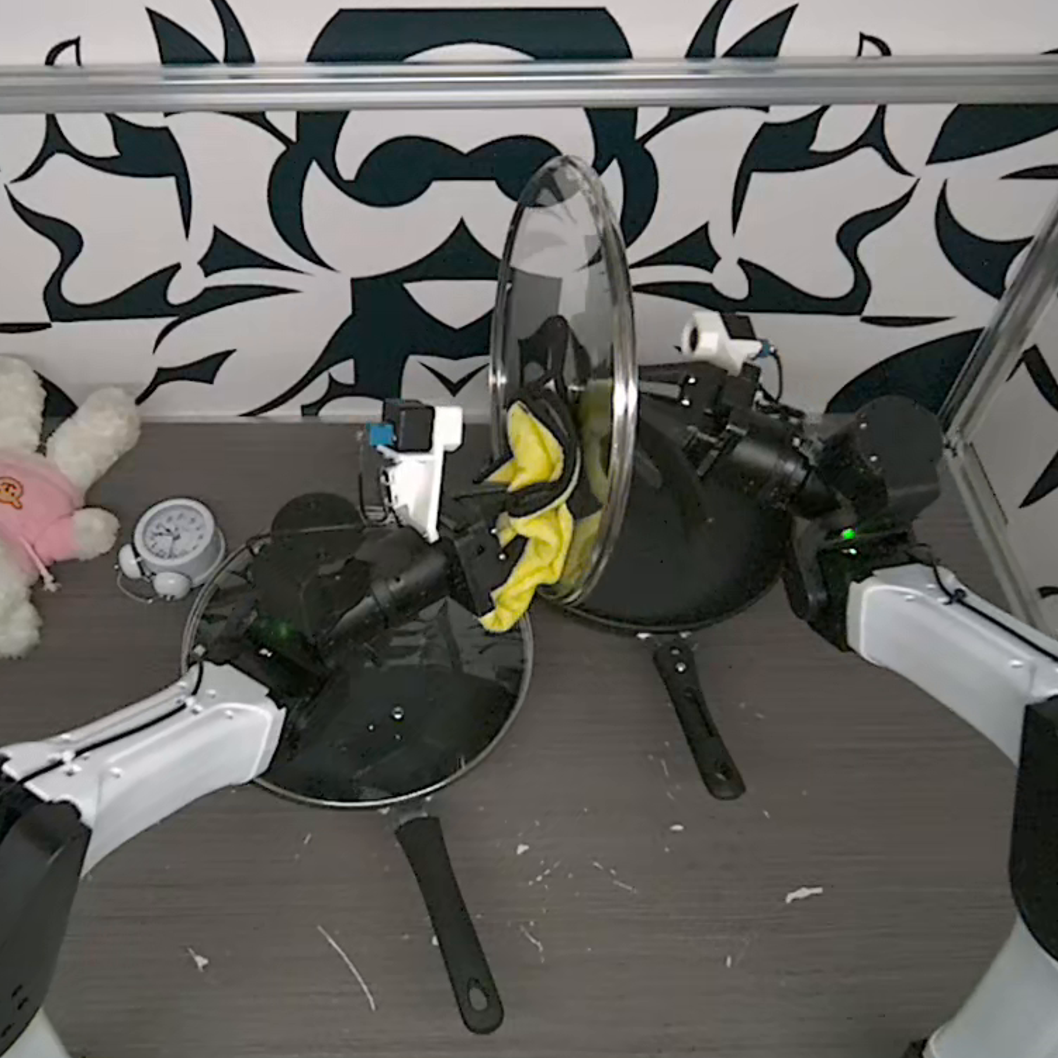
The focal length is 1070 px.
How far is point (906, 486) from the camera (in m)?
0.65
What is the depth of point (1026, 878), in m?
0.53
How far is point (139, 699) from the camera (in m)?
0.59
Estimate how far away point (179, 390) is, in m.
1.24
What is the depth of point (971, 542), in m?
1.14
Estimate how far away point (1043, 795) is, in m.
0.51
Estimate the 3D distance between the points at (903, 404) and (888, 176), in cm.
48.8
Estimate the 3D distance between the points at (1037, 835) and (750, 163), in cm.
73.3
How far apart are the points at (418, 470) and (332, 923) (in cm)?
40.4
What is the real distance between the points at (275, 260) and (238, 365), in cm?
15.0
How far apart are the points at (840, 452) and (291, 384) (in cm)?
70.7
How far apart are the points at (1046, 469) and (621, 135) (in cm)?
57.6
